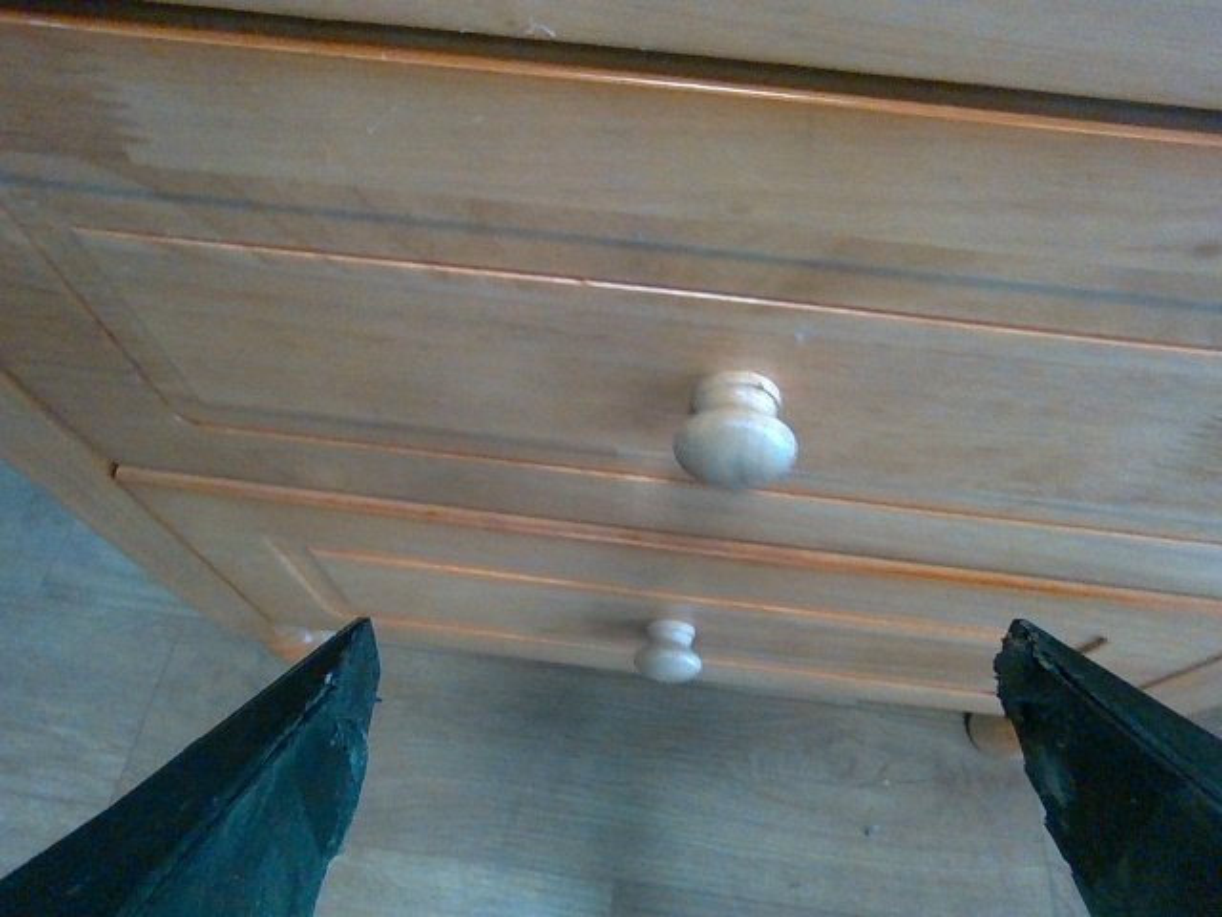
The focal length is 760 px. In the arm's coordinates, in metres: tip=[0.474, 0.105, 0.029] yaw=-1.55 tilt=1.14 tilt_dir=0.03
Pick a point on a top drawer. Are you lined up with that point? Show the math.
Top drawer: pixel (461, 352)
Going straight down, the gripper lands at: (627, 912)
Offset right in the image: about -0.041 m
Offset up in the image: about 0.075 m
Image right, in the arm's axes = (cos(yaw), sin(yaw)) = (cos(-1.55), sin(-1.55)) = (0.021, -1.000)
Image up, in the arm's axes = (-sin(yaw), cos(yaw)) = (1.000, 0.021)
Move = offset right * image right + offset up * image up = -0.041 * (0.021, -1.000) + 0.075 * (1.000, 0.021) = (0.074, 0.043) m
Goal = tip + move = (0.474, 0.105) + (0.074, 0.043) = (0.548, 0.148) m
Length of the move = sqrt(0.074^2 + 0.043^2) = 0.086 m
Lined up (within 0.02 m)? 0.086 >= 0.02, so no
